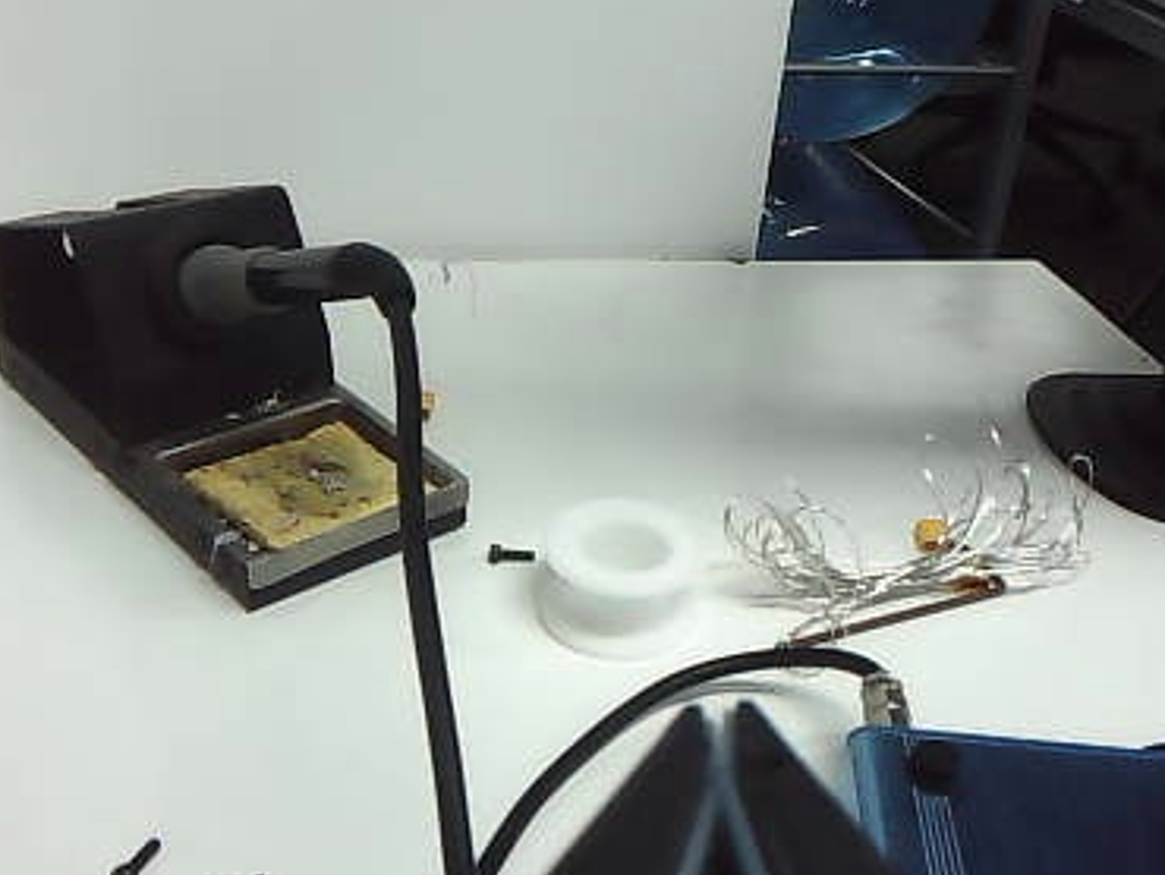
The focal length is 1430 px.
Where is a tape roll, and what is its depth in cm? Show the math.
Location: (615, 587)
Edge pixels: (540, 569), (691, 586)
Size in the image = √((691 - 540)² + (586 - 569)²) = 152 px
True size ≈ 4.2 cm
Distance from the camera = focal length × true size / size in the image = 1430 × 4.2 / 152 = 39.5 cm
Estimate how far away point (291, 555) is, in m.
0.392
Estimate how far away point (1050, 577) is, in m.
0.445
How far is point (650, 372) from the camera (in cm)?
55.1
